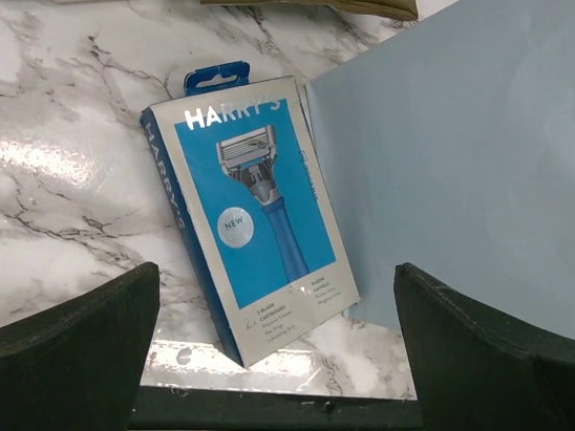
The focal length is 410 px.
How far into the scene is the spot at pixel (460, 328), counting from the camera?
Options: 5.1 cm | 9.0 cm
9.0 cm

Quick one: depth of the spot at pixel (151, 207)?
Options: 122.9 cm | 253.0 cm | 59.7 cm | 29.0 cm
29.0 cm

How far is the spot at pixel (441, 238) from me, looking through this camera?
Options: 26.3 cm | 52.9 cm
26.3 cm

